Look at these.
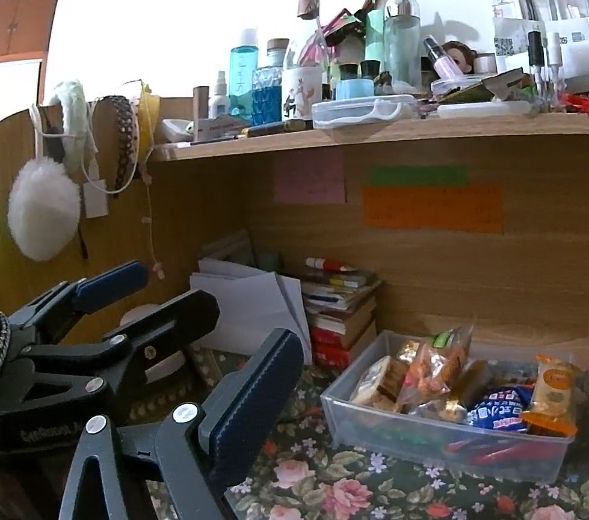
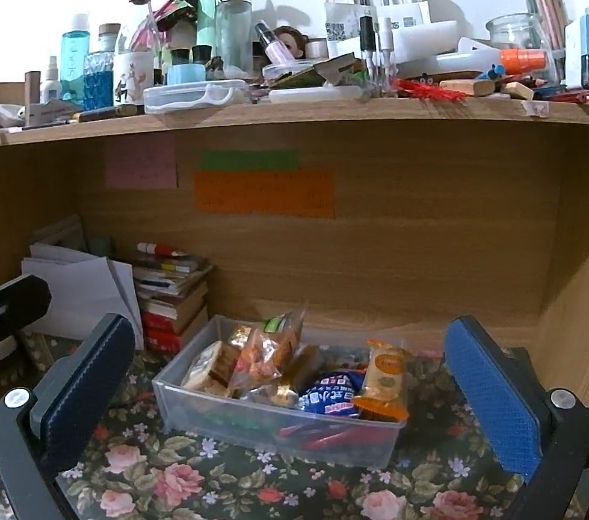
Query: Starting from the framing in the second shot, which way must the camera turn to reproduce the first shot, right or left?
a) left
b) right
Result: a
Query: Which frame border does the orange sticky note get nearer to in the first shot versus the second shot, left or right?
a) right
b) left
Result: a
